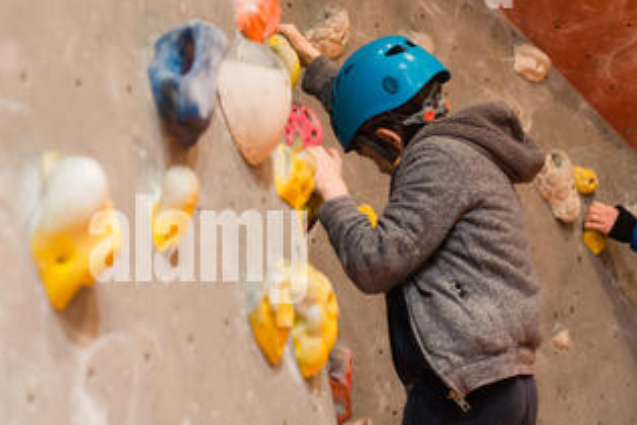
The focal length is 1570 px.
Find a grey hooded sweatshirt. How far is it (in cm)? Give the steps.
Position in the image: (456, 245)
Opposite edges: (443, 120), (468, 391)
Size in pixels = sqrt((468 - 443)^2 + (391 - 120)^2) = 272 px
True size: about 54.9 cm
Distance from the camera = focal length * true size / size in pixels = 1570 * 54.9 / 272 = 316.9 cm
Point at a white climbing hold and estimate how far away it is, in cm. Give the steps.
Position in the image: (73, 227)
Opposite edges: (61, 310), (75, 156)
Size in pixels = sqrt((75 - 61)^2 + (310 - 156)^2) = 155 px
True size: about 24.1 cm
Distance from the camera = focal length * true size / size in pixels = 1570 * 24.1 / 155 = 244.1 cm
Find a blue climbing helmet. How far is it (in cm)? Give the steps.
Position in the image: (381, 81)
Opposite edges: (332, 118), (423, 49)
Size in pixels = sqrt((423 - 332)^2 + (118 - 49)^2) = 114 px
True size: about 24.1 cm
Distance from the camera = focal length * true size / size in pixels = 1570 * 24.1 / 114 = 331.9 cm
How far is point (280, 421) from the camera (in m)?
2.94
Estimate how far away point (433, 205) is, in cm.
310.6
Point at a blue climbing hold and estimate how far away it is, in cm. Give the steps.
Position in the image: (187, 77)
Opposite edges: (180, 142), (193, 23)
Size in pixels = sqrt((193 - 180)^2 + (142 - 23)^2) = 120 px
True size: about 21.2 cm
Distance from the camera = focal length * true size / size in pixels = 1570 * 21.2 / 120 = 277.4 cm
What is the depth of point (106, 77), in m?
2.66
